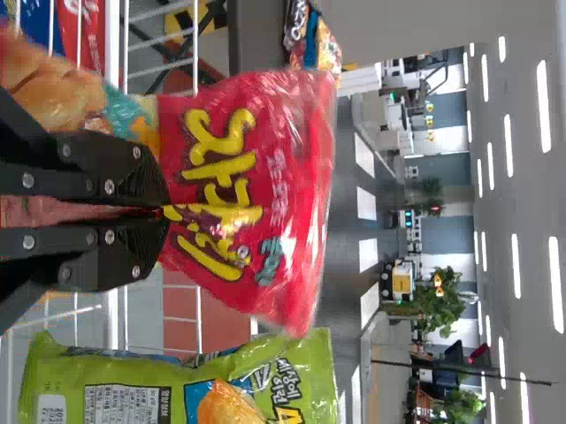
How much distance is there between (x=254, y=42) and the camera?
0.982m

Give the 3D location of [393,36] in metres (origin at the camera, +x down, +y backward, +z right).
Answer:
(-0.876, -1.741, 0.538)

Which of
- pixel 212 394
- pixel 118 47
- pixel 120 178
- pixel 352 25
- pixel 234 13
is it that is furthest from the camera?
pixel 352 25

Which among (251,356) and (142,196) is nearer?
(142,196)

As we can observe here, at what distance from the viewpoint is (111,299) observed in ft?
1.025

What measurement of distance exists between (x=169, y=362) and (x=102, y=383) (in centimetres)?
4.5

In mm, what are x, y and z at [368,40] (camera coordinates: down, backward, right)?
(-871, -1769, 415)

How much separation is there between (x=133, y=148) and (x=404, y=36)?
1.923m

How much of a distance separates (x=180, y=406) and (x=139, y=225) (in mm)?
137

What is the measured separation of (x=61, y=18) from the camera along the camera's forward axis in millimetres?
304

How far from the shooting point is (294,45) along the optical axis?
1.175m

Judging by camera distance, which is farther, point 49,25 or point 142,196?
point 49,25

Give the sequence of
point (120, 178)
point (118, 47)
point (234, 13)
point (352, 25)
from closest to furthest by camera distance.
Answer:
point (120, 178)
point (118, 47)
point (234, 13)
point (352, 25)

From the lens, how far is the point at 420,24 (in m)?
1.642

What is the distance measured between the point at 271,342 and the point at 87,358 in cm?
13.1

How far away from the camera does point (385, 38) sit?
1.759 metres

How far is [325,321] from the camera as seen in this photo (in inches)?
156.32

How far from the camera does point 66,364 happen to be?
24.1 cm

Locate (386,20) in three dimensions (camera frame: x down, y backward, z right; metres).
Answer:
(-0.896, -1.630, 0.471)

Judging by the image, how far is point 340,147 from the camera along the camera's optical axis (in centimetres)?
477.6

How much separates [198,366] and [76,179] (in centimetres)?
17.0

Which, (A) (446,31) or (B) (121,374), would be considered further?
(A) (446,31)

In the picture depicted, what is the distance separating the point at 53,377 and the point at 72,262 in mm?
183
